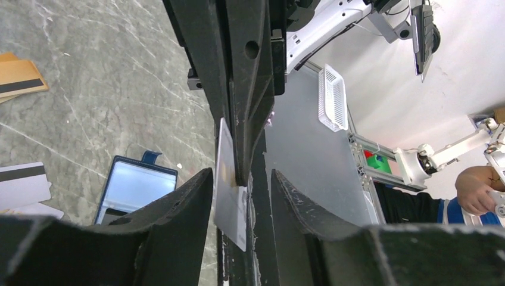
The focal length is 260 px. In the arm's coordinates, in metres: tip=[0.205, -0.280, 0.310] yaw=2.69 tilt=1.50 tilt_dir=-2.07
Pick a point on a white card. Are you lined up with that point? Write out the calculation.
White card: pixel (23, 179)
Going straight down, the gripper lands at: (236, 178)
Error right in the picture: about -0.151 m
Error up in the picture: about 0.072 m
Picture right, in the arm's axes = (cos(yaw), sin(yaw)) = (cos(2.69), sin(2.69)) = (-0.900, 0.436)
Picture up, in the arm's axes = (-sin(yaw), cos(yaw)) = (-0.436, -0.900)
Move = error right * picture right + error up * picture up = -0.151 * (-0.900, 0.436) + 0.072 * (-0.436, -0.900) = (0.105, -0.131) m
New position = tip + move = (0.205, -0.280) + (0.105, -0.131) = (0.310, -0.411) m
Length of the move = sqrt(0.105^2 + (-0.131)^2) = 0.168 m
Lined up (within 0.02 m)? 0.168 >= 0.02, so no
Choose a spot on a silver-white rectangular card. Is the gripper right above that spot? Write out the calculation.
Silver-white rectangular card: pixel (230, 217)
Going straight down, the gripper lands at: (236, 178)
Error right in the picture: about -0.003 m
Error up in the picture: about -0.025 m
Picture right, in the arm's axes = (cos(yaw), sin(yaw)) = (cos(2.69), sin(2.69)) = (-0.900, 0.436)
Picture up, in the arm's axes = (-sin(yaw), cos(yaw)) = (-0.436, -0.900)
Move = error right * picture right + error up * picture up = -0.003 * (-0.900, 0.436) + (-0.025) * (-0.436, -0.900) = (0.014, 0.021) m
New position = tip + move = (0.205, -0.280) + (0.014, 0.021) = (0.219, -0.259) m
Length of the move = sqrt(0.014^2 + 0.021^2) = 0.025 m
Lined up (within 0.02 m)? 0.025 >= 0.02, so no
